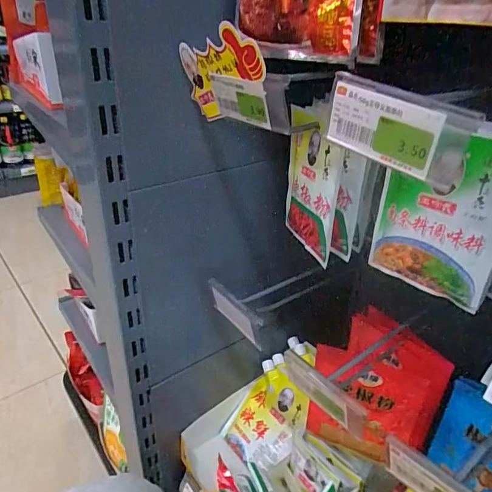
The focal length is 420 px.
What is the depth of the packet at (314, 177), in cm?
46.1
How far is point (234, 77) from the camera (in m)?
0.36
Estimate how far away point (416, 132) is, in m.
0.25
